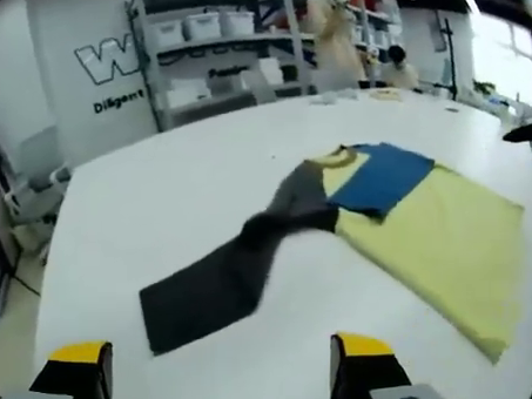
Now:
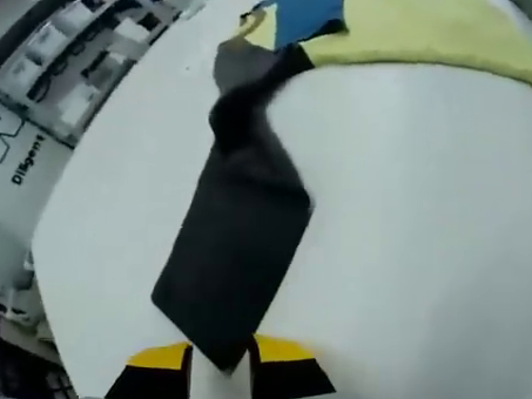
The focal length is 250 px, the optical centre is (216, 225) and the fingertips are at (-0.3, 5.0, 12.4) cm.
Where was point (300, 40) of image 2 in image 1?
[344, 206]
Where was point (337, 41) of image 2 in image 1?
[364, 225]
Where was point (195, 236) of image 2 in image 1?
[183, 280]
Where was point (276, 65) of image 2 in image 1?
[311, 214]
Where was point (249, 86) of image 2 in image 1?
[281, 217]
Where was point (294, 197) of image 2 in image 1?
[248, 300]
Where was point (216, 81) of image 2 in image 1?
[276, 193]
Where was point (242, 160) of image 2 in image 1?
[243, 258]
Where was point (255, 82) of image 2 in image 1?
[287, 217]
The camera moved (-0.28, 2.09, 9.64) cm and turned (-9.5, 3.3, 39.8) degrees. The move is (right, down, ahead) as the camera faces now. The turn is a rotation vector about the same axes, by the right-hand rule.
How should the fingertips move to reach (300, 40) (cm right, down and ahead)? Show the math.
Same point in image 1: (344, 206)
Lens distortion: too large to triangulate
Estimated depth ≈ 19.5 cm
Right of the camera ≈ 8.7 cm
Down from the camera ≈ -19.2 cm
From the fingertips = (right, down, depth) - fingertips = (8.7, -19.2, 19.5) - (-0.3, 5.0, 12.4) = (9.0, -24.2, 7.1) cm
Between the fingers? no
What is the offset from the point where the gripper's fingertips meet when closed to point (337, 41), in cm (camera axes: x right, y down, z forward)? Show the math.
Same point in image 1: (364, 225)
Lens distortion: too large to triangulate
Estimated depth ≈ 16.7 cm
Right of the camera ≈ 11.5 cm
Down from the camera ≈ -17.4 cm
From the fingertips = (right, down, depth) - fingertips = (11.5, -17.4, 16.7) - (-0.3, 5.0, 12.4) = (11.8, -22.4, 4.3) cm
Between the fingers? no
